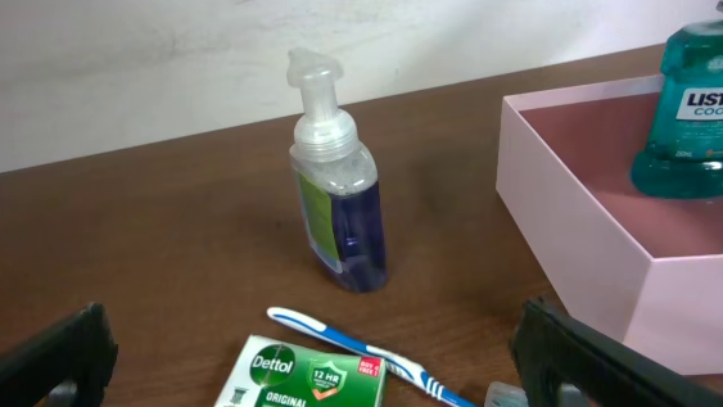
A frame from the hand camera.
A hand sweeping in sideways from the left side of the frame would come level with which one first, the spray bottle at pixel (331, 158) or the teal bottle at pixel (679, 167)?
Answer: the spray bottle
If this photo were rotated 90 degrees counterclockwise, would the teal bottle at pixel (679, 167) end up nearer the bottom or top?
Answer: top
